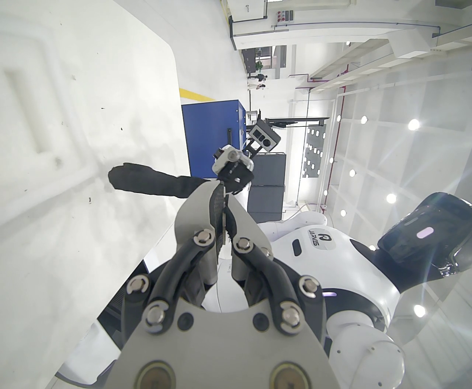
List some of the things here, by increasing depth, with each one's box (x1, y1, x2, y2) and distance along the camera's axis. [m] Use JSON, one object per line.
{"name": "blue cabinet", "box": [182, 100, 246, 178], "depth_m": 0.928}
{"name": "dark gray cabinet", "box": [241, 48, 256, 74], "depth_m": 6.005}

